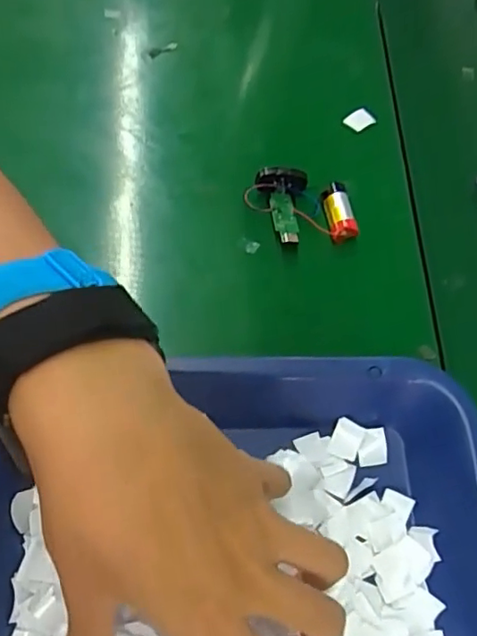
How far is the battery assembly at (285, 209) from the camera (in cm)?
36.3
